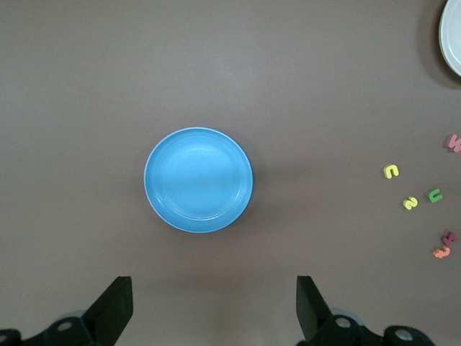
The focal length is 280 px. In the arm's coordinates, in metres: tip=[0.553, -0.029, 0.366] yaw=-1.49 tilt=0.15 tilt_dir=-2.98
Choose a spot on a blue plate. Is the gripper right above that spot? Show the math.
Blue plate: pixel (197, 172)
Spot straight below the gripper: (224, 163)
Error right in the picture ≈ -0.050 m
Error up in the picture ≈ -0.016 m
Picture right, in the arm's axes = (cos(yaw), sin(yaw)) = (cos(-1.49), sin(-1.49)) = (0.081, -0.997)
Picture up, in the arm's axes = (-sin(yaw), cos(yaw)) = (0.997, 0.081)
Move = error right · picture right + error up · picture up = -0.050 · (0.081, -0.997) + (-0.016) · (0.997, 0.081) = (-0.020, 0.049) m
Target = tip + move = (0.553, -0.029) + (-0.020, 0.049) = (0.533, 0.020) m
Length of the move = √((-0.020)² + 0.049²) = 0.053 m
Lined up (within 0.02 m)? 0.053 ≥ 0.02, so no
